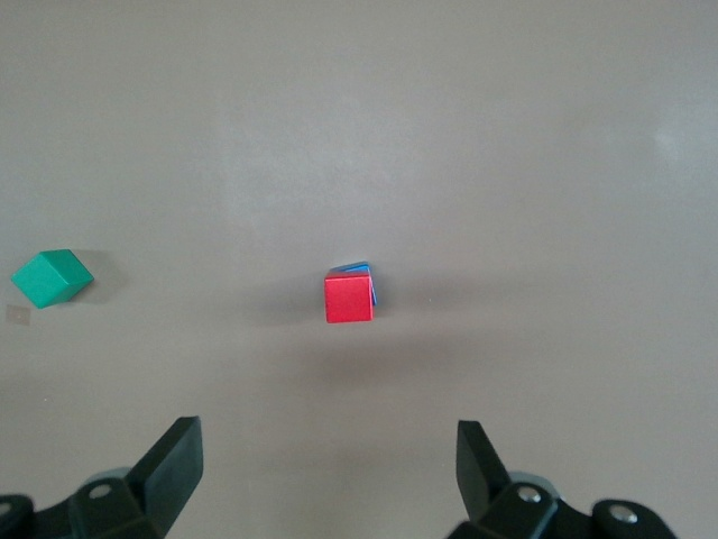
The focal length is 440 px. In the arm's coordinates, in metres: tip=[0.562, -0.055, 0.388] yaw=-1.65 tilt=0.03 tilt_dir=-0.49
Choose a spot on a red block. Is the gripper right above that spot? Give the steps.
Red block: pixel (348, 291)
Spot straight below the gripper: (345, 303)
Offset right in the image ≈ 0.003 m
Offset up in the image ≈ 0.013 m
Image right, in the arm's axes = (cos(yaw), sin(yaw)) = (cos(-1.65), sin(-1.65)) = (-0.079, -0.997)
Image up, in the arm's axes = (-sin(yaw), cos(yaw)) = (0.997, -0.079)
Move = offset right × image right + offset up × image up = 0.003 × (-0.079, -0.997) + 0.013 × (0.997, -0.079) = (0.013, -0.004) m
Target = tip + move = (0.562, -0.055) + (0.013, -0.004) = (0.575, -0.059) m
Length of the move = √(0.013² + (-0.004)²) = 0.014 m
Lined up (within 0.02 m)? 0.014 < 0.02, so yes
